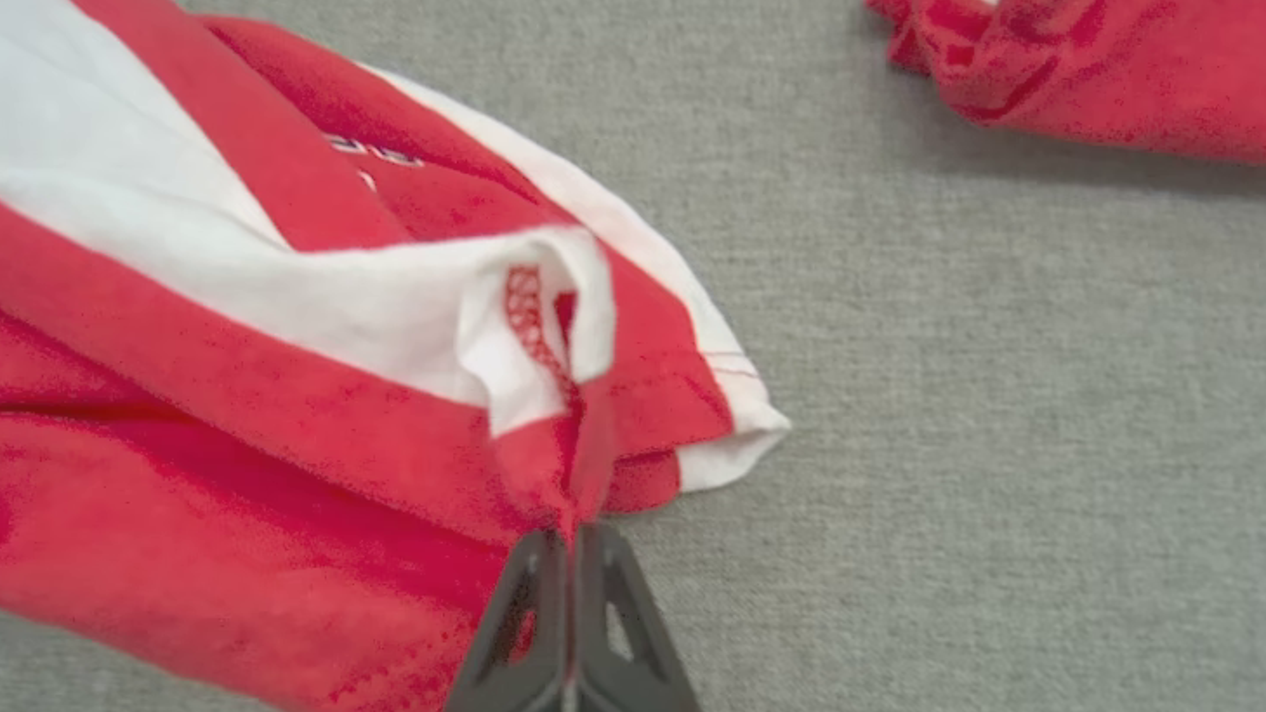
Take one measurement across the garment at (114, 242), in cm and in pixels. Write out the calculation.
Physical size ≈ 10.0 cm
Edge pixels: (28, 616), (170, 3)
Apparent size = √((170 − 28)² + (616 − 3)²) = 629 px
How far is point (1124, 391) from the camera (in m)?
0.167
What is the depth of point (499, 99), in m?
0.195
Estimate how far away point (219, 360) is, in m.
0.116
